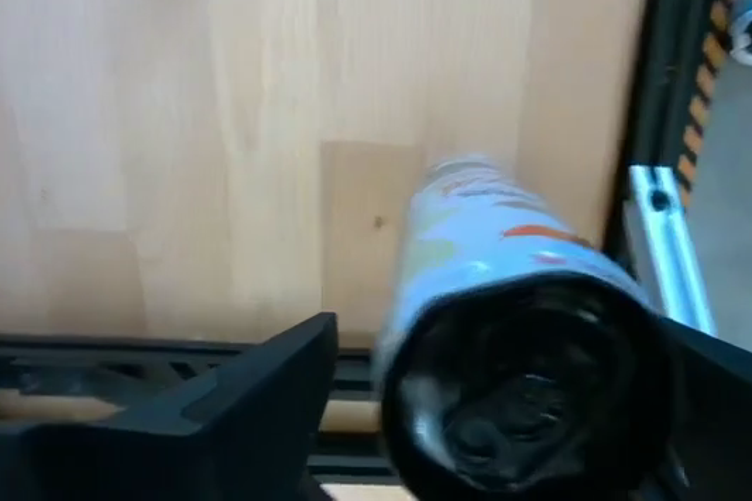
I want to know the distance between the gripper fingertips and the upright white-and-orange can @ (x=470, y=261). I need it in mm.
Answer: 32
